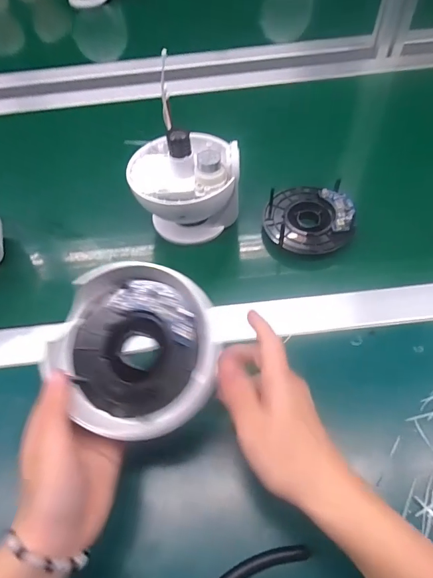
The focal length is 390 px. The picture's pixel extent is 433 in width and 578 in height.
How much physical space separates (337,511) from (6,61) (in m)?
1.471

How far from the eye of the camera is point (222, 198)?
1.339ft

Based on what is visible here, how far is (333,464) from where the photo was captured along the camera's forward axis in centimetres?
22.7

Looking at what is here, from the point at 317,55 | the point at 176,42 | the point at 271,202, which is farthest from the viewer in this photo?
the point at 176,42

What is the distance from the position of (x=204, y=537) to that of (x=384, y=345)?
228 millimetres

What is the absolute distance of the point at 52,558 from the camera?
0.724 ft

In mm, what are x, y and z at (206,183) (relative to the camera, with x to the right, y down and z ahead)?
(-10, -107, 394)

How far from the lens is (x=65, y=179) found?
1.750 m

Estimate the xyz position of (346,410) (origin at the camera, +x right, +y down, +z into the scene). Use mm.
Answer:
(114, 106, 337)

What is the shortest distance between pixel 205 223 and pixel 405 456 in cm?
30.7

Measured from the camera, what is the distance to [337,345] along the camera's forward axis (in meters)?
0.368

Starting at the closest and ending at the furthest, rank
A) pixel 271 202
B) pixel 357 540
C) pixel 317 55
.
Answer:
pixel 357 540
pixel 271 202
pixel 317 55

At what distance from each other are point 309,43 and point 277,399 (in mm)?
665

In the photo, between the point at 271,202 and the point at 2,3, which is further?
the point at 2,3

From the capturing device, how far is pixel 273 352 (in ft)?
0.876

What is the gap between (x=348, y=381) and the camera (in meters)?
0.352

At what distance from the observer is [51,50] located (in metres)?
1.204

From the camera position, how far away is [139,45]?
0.937 metres

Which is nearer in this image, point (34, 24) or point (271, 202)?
point (271, 202)

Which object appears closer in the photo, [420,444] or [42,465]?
[42,465]

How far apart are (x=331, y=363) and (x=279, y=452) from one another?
6.16 inches

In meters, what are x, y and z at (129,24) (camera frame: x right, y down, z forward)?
(-0.201, -0.614, 0.895)

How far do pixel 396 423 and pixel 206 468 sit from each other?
0.542 ft
